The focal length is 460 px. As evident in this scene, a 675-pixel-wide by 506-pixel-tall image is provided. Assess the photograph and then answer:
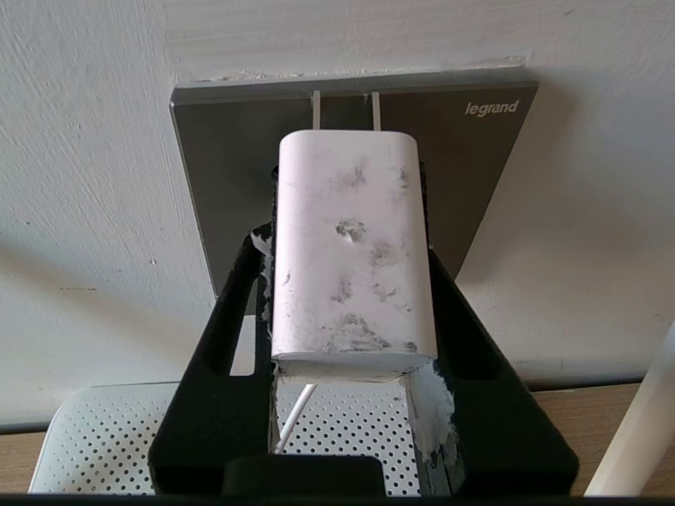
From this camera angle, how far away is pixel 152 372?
0.21m

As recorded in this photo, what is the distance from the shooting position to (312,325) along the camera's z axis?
0.274 feet

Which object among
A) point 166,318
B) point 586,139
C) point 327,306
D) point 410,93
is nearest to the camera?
point 327,306

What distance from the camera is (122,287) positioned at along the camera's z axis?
6.27 inches

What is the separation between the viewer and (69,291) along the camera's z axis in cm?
15.8

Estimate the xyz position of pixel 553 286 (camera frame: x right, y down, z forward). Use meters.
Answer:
(0.086, 0.014, 0.192)

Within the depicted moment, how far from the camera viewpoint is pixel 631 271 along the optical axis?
0.19m

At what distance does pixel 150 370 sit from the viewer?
8.13 inches

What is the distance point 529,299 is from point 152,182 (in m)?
0.15

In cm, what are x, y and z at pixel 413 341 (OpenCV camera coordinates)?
(1.4, 1.6, 8.4)

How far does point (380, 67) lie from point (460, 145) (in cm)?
2.9

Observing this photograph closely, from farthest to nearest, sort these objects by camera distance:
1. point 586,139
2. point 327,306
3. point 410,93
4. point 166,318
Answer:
point 166,318 > point 586,139 > point 410,93 > point 327,306

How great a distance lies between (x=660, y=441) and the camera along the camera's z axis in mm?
138

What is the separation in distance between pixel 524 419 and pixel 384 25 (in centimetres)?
8.5

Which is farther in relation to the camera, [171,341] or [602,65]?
[171,341]

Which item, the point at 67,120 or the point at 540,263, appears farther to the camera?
the point at 540,263

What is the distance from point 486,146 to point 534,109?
1.8 cm

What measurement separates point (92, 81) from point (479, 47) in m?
0.09

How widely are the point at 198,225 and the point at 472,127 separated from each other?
3.08 inches

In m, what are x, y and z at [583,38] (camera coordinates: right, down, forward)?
(0.058, -0.051, 0.114)

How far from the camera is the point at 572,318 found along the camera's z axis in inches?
8.42

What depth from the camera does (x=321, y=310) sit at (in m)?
0.08

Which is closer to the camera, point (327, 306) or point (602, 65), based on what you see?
point (327, 306)
